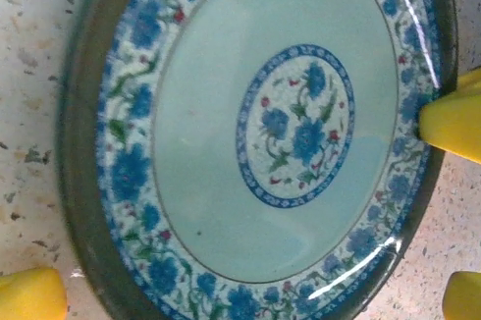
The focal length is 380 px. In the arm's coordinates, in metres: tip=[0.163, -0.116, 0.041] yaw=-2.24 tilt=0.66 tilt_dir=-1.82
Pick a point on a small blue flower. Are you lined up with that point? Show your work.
Small blue flower: pixel (243, 307)
Where the gripper would land if lowered vertically: (197, 245)
Offset right in the picture: about 0.015 m
Offset up in the picture: about -0.025 m
Picture right, in the arm's axes = (cos(yaw), sin(yaw)) = (cos(-2.24), sin(-2.24)) = (-0.620, -0.784)
Picture up, in the arm's axes = (-sin(yaw), cos(yaw)) = (0.784, -0.620)
Move = offset right * picture right + offset up * picture up = 0.015 * (-0.620, -0.784) + (-0.025) * (0.784, -0.620) = (-0.029, 0.004) m
Goal = tip + move = (0.163, -0.116) + (-0.029, 0.004) = (0.134, -0.112) m
Length of the move = sqrt((-0.029)^2 + 0.004^2) = 0.029 m
Lined up (within 0.02 m)? 0.029 >= 0.02, so no
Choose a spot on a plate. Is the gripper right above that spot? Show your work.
Plate: pixel (259, 57)
Where the gripper would land if lowered vertically: (197, 245)
Offset right in the picture: about 0.024 m
Offset up in the picture: about 0.056 m
Picture right, in the arm's axes = (cos(yaw), sin(yaw)) = (cos(-2.24), sin(-2.24)) = (-0.620, -0.784)
Picture up, in the arm's axes = (-sin(yaw), cos(yaw)) = (0.784, -0.620)
Move = offset right * picture right + offset up * picture up = 0.024 * (-0.620, -0.784) + 0.056 * (0.784, -0.620) = (0.029, -0.054) m
Goal = tip + move = (0.163, -0.116) + (0.029, -0.054) = (0.192, -0.170) m
Length of the move = sqrt(0.029^2 + (-0.054)^2) = 0.061 m
Lined up (within 0.02 m)? 0.061 >= 0.02, so no
